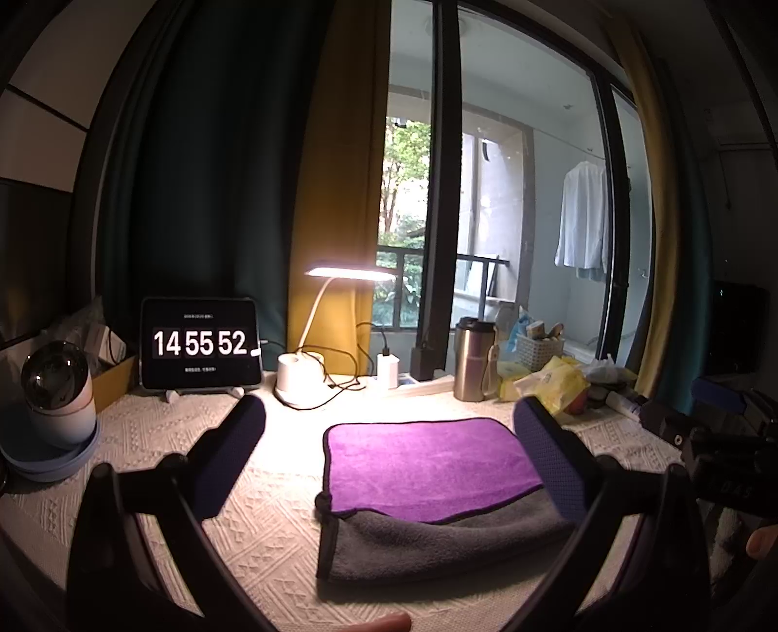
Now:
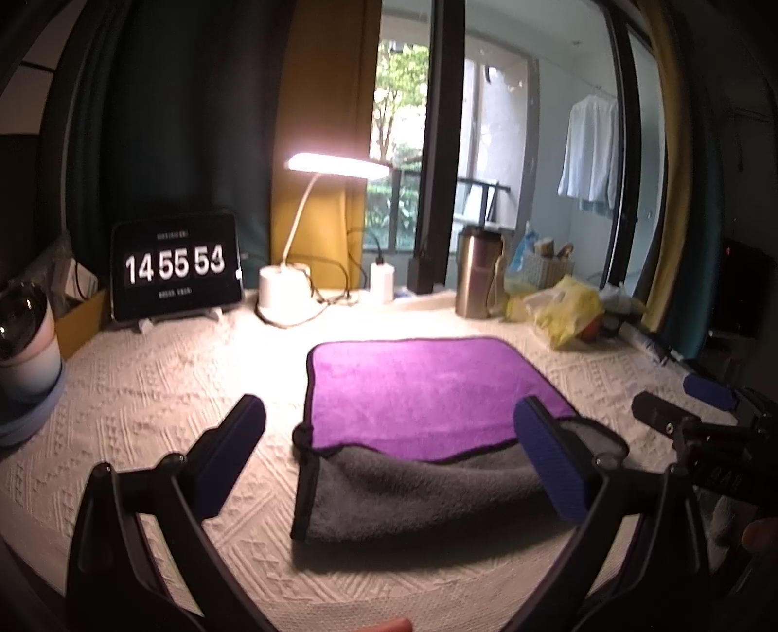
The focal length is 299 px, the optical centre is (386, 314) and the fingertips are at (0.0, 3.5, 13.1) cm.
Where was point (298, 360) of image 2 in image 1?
[315, 439]
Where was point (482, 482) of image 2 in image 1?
[467, 536]
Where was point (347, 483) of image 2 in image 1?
[361, 538]
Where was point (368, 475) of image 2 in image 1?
[378, 532]
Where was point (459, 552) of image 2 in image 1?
[449, 589]
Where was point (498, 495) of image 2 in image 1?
[480, 546]
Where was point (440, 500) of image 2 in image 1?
[434, 549]
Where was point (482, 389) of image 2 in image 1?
[474, 464]
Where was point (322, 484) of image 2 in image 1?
[341, 539]
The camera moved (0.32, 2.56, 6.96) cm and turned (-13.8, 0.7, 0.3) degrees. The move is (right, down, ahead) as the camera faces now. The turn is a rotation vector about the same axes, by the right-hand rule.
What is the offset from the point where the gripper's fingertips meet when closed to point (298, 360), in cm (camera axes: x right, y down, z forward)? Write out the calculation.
In image 1: (315, 439)
Lens distortion: too large to triangulate
Depth: about 36.7 cm
Right of the camera: about -11.3 cm
Down from the camera: about 6.0 cm
Offset = (right, down, depth) - fingertips = (-11.3, 6.0, 36.7) - (0.0, 3.5, 13.1) = (-11.3, 2.5, 23.6) cm
Would closing now pinch that exact spot? no
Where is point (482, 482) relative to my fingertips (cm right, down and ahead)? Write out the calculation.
In image 1: (467, 536)
Lens distortion: too large to triangulate
Depth: about 18.1 cm
Right of the camera: about 6.8 cm
Down from the camera: about 12.0 cm
Offset = (right, down, depth) - fingertips = (6.8, 12.0, 18.1) - (0.0, 3.5, 13.1) = (6.8, 8.5, 5.0) cm
Would closing now pinch that exact spot? no
